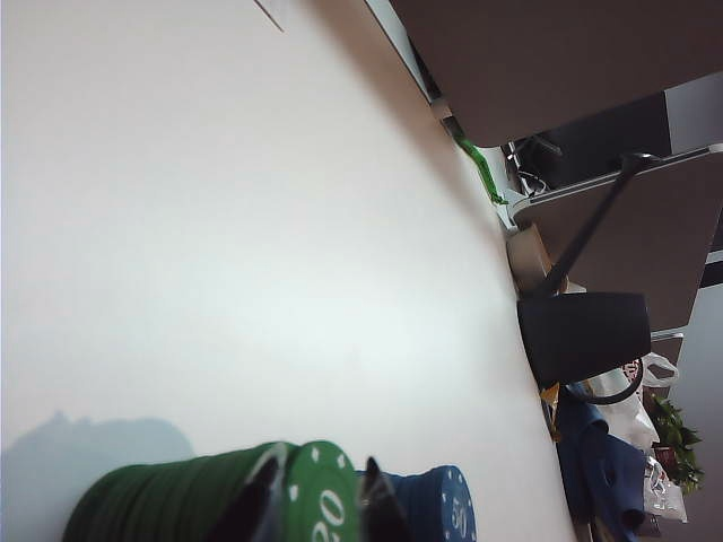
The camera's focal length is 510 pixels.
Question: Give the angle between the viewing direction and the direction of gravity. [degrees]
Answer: Around 66°.

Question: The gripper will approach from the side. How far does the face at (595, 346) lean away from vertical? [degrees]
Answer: Around 10°.

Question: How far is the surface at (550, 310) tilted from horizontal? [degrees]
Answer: Around 81°.

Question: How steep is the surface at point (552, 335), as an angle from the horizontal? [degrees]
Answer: Around 81°.

